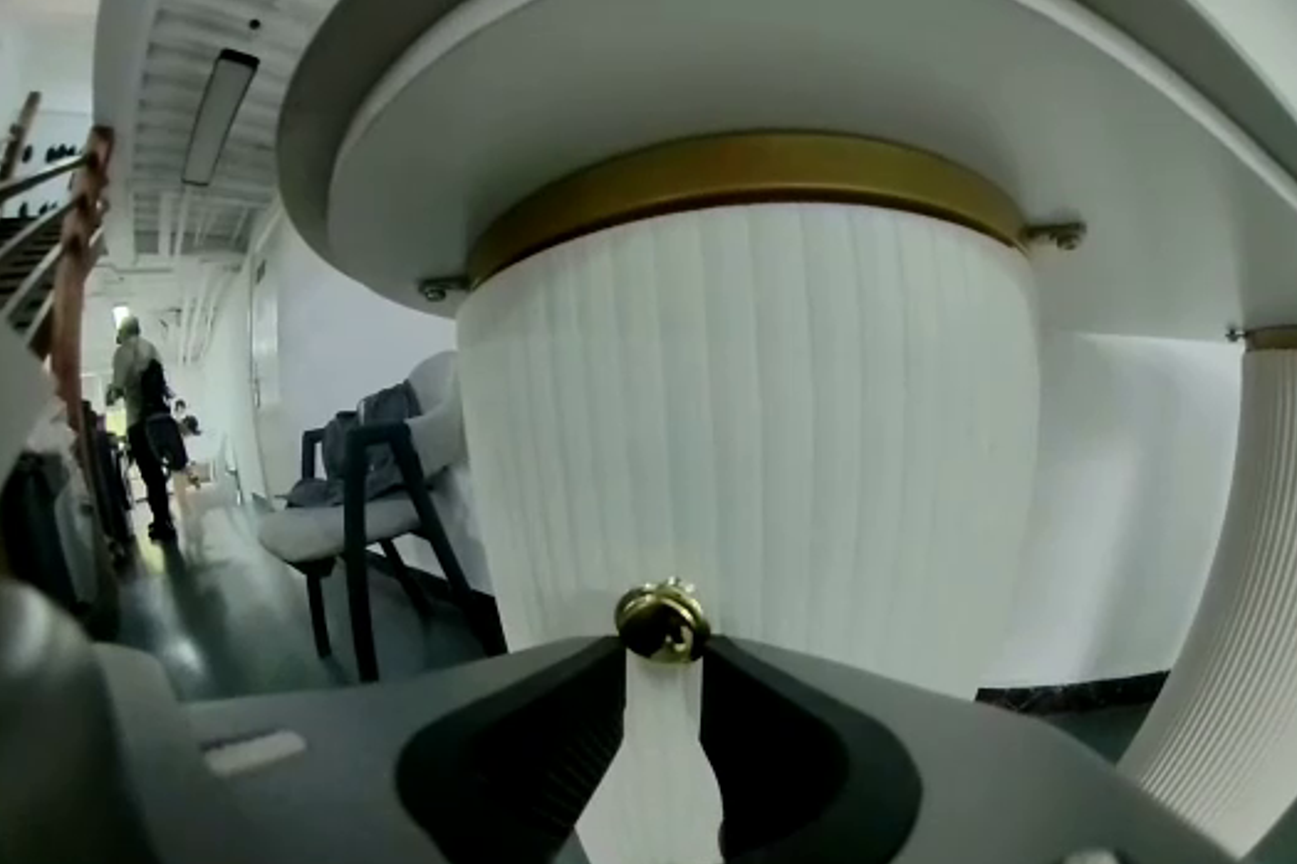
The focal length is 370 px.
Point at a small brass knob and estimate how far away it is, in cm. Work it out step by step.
Position in the image: (664, 622)
Edge pixels: (615, 621), (706, 621)
Apparent size = 706 - 615 = 91 px
True size ≈ 2.8 cm
Depth = focal length × true size / apparent size = 370 × 2.8 / 91 = 11.4 cm
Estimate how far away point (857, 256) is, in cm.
8.7
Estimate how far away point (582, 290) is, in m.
0.104
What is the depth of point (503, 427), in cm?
12.4
